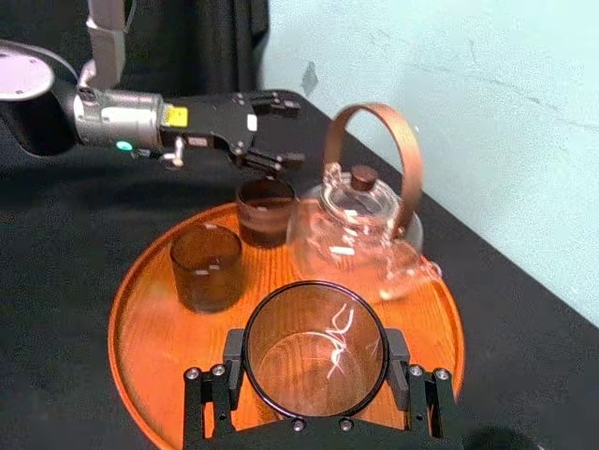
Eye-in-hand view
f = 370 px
Of pixel (525, 397) and pixel (122, 239), the camera is farther from pixel (122, 239).
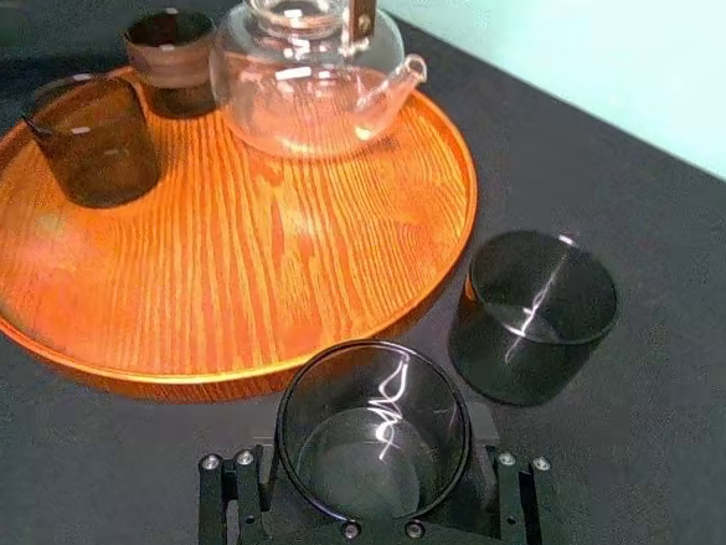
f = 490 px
Of pixel (442, 126) and pixel (50, 415), the camera is farther from pixel (442, 126).
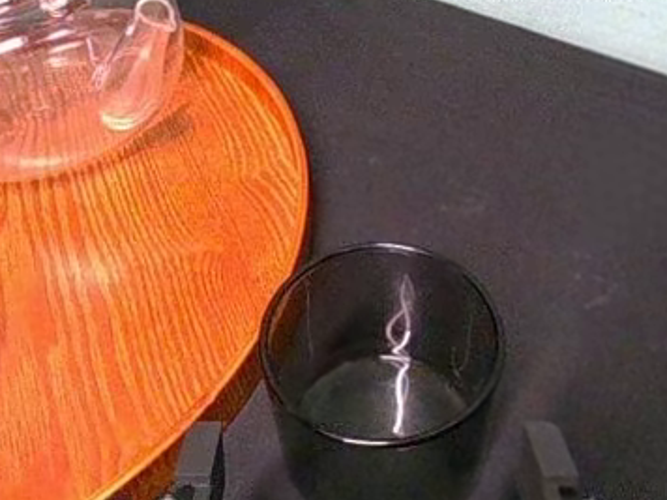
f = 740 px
Of pixel (180, 244) and pixel (568, 87), the camera is farther from pixel (568, 87).
